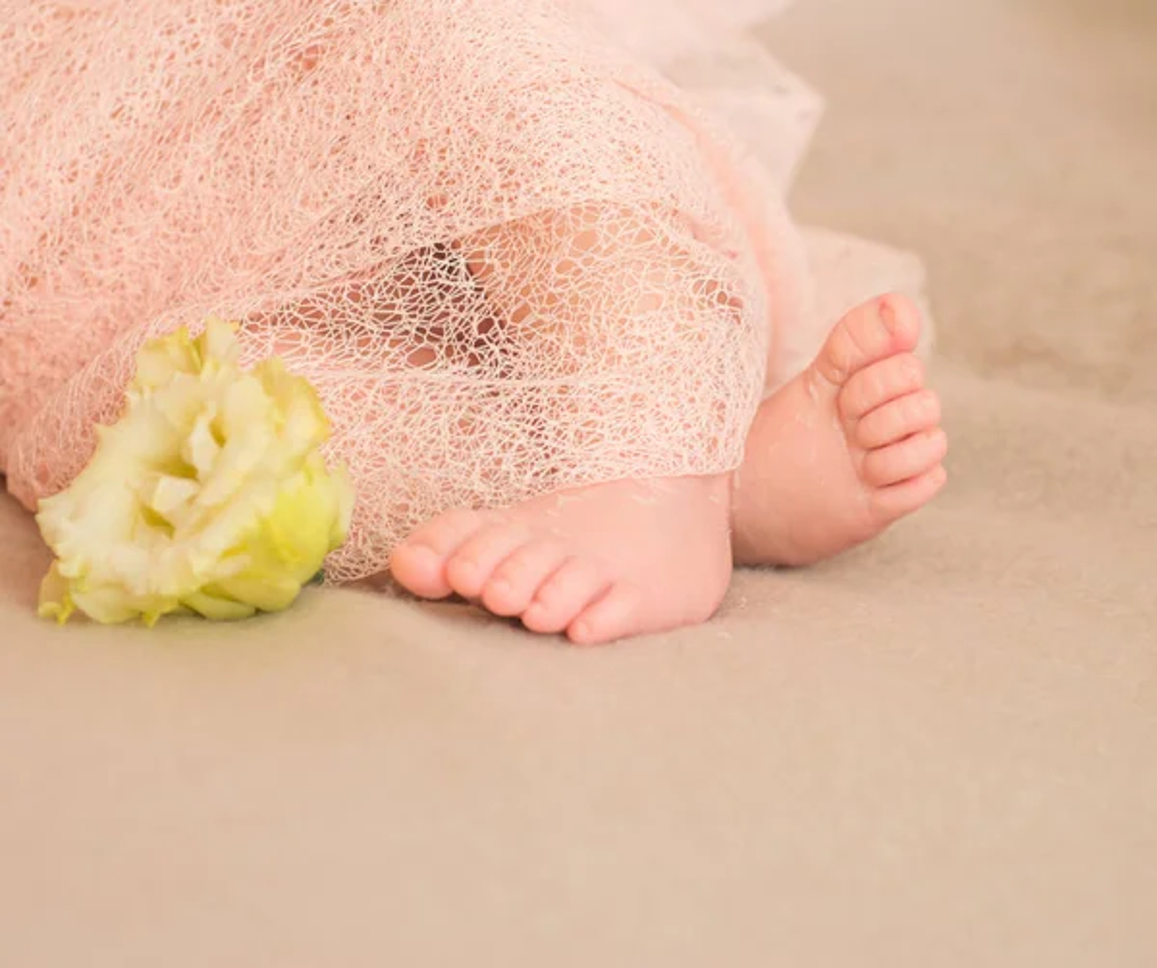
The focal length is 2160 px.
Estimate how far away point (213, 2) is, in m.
0.410
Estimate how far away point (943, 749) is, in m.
0.319
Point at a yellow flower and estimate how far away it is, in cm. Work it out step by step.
Location: (199, 494)
Edge pixels: (60, 621), (311, 390)
Span in the image = √((311 − 60)² + (621 − 390)²) = 341 px
Real span ≈ 5.2 cm
Depth = focal length × real span ÷ span in the image = 2160 × 5.2 ÷ 341 = 32.9 cm
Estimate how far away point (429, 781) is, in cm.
29.9
